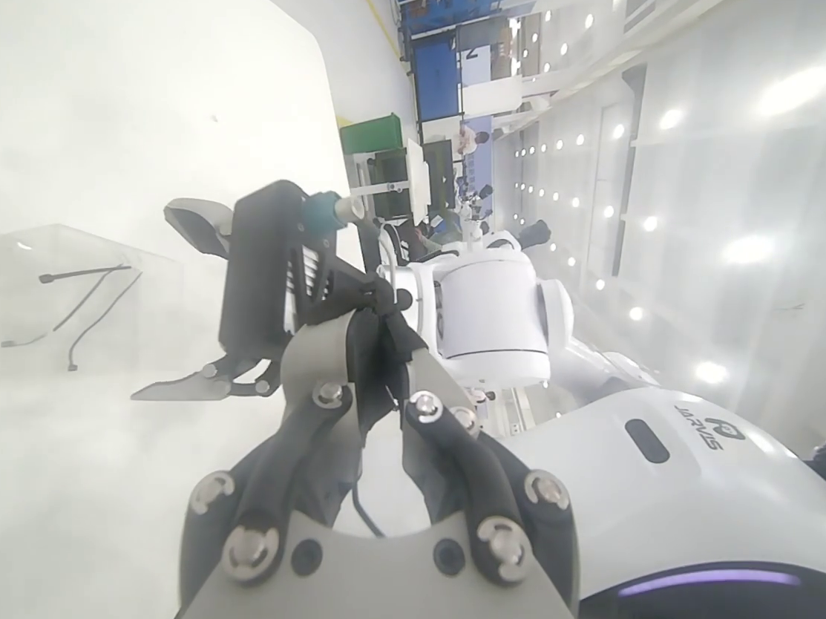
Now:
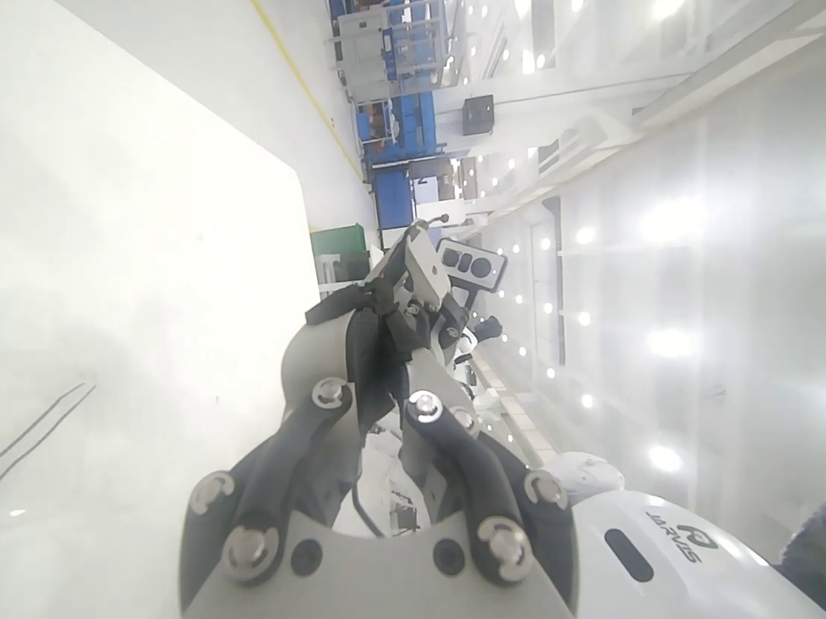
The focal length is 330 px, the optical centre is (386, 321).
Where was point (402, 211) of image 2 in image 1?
[446, 97]
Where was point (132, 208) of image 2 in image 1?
[138, 79]
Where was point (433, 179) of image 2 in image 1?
[485, 51]
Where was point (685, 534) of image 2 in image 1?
[712, 426]
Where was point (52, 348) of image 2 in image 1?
[89, 228]
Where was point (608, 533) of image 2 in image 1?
[629, 422]
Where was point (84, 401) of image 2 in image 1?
[129, 281]
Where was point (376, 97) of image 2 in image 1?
out of view
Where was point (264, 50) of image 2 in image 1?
out of view
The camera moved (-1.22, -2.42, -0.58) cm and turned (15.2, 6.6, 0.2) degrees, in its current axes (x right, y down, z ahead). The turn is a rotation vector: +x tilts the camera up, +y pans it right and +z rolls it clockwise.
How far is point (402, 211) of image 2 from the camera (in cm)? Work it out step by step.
Same point in image 1: (446, 97)
Lens distortion: small
Without the rotation = (446, 97) rotated by (-15.2, -6.6, -0.2) degrees = (402, 209)
Parallax in y = 209 - 211 = -2 px, too small to triangulate
Depth ≈ 610.2 cm
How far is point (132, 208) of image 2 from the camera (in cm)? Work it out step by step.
Same point in image 1: (138, 79)
Lens distortion: small
Without the rotation = (138, 79) rotated by (-15.2, -6.6, -0.2) degrees = (115, 180)
Parallax in y = 180 - 208 = -28 px
Pixels from centre = 180 - 321 = -141 px
Depth = (focal length · move down - pixels from centre · move ahead) / parallax = (330 · (-2.42) - (-141) · (-0.58)) / (-28) = (-798.6 - 81.78) / (-28) = -880.38 / (-28) = 31.4 cm
